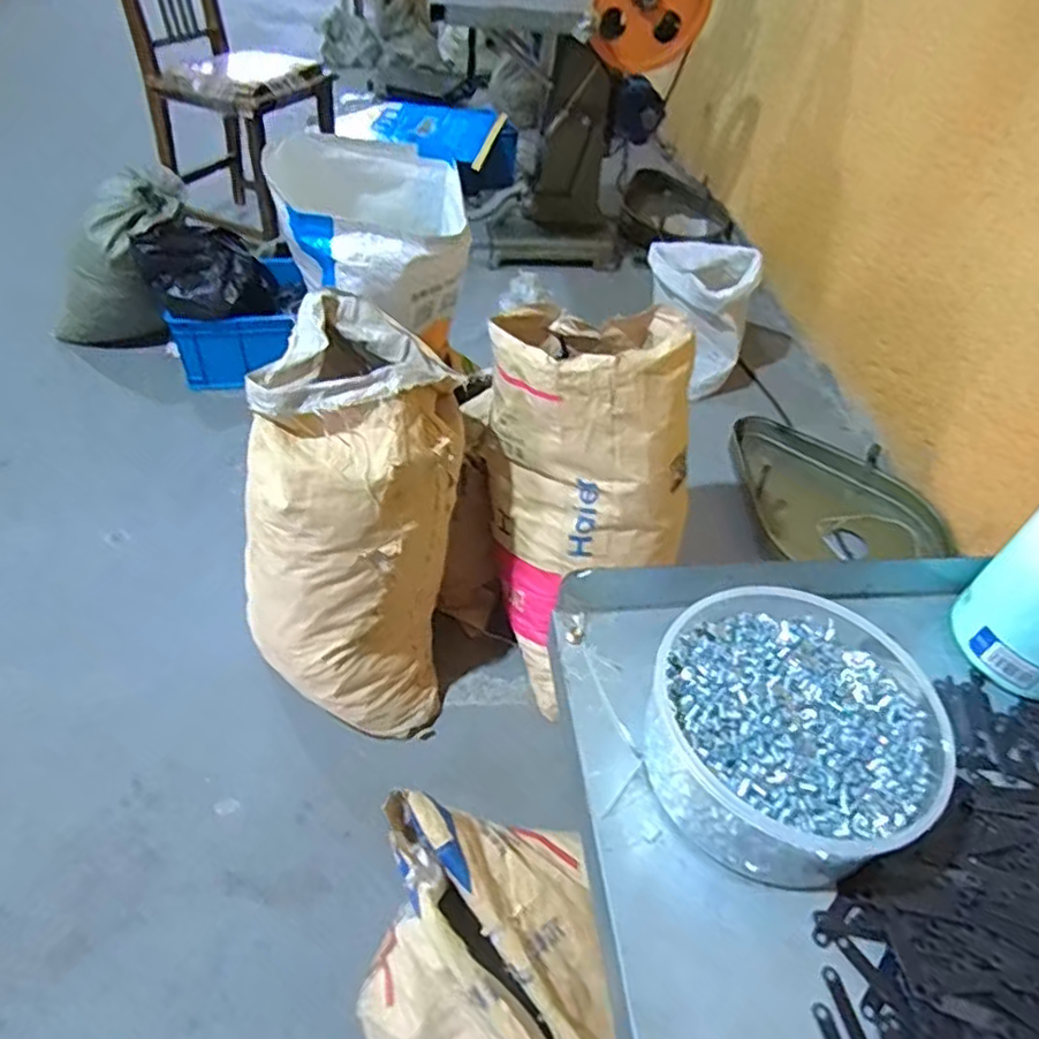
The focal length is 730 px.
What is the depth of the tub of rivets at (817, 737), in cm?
40.2
